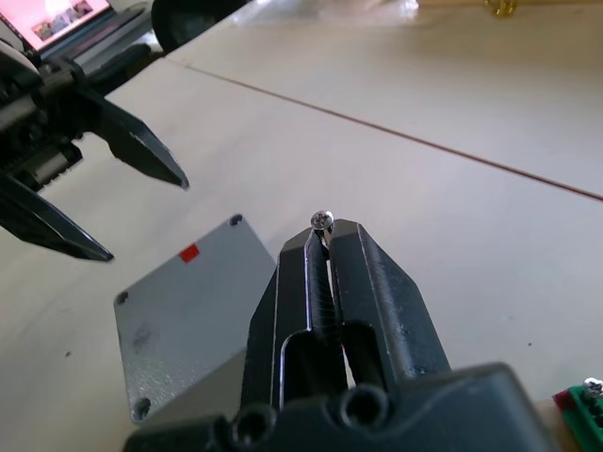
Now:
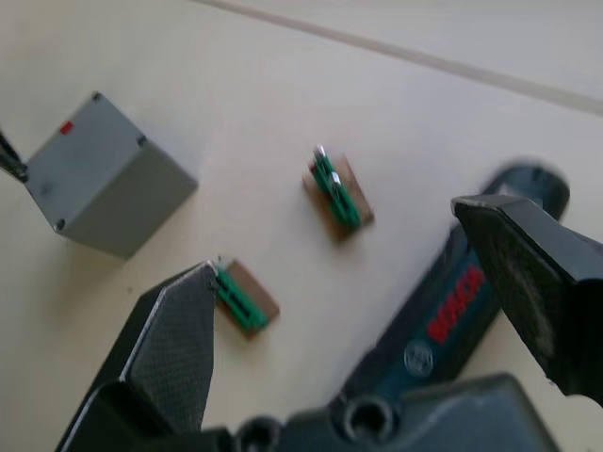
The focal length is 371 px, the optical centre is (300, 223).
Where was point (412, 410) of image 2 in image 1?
on the gripper
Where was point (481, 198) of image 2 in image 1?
on the gripper
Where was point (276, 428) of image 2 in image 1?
on the gripper
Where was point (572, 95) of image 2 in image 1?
out of view
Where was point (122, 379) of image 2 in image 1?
on the gripper
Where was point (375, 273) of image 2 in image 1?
out of view
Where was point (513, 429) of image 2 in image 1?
on the gripper
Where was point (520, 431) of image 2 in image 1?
on the gripper
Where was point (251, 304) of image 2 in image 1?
out of view
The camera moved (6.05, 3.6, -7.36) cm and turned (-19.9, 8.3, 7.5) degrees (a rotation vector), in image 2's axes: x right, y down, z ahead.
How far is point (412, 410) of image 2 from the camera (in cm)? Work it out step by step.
Match in image 1: it moves with the camera, so can't triangulate
Estimated depth ≈ 5.2 cm
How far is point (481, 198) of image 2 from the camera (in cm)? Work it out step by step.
Match in image 1: it moves with the camera, so can't triangulate
Estimated depth ≈ 9.4 cm
